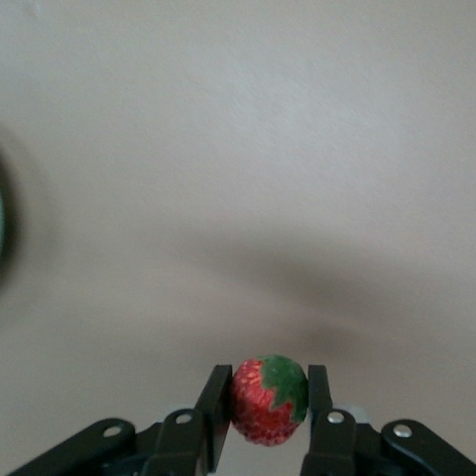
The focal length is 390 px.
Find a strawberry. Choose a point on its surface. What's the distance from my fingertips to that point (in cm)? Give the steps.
Where the fingertips would meet: pixel (268, 387), depth ~ 16.4 cm
Strawberry: pixel (267, 399), depth ~ 14.0 cm
Forward = object depth - fingertip depth = 14.0 - 16.4 = -2.4 cm
Right of the fingertips ~ 0.1 cm
Down from the fingertips ~ -0.5 cm
Straight-line distance = sqrt(forward**2 + right**2 + down**2) = sqrt((-2.4)**2 + 0.1**2 + (-0.5)**2) = 2.5 cm
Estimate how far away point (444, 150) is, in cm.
28.3
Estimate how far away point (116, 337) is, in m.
0.317
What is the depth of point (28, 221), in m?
0.307
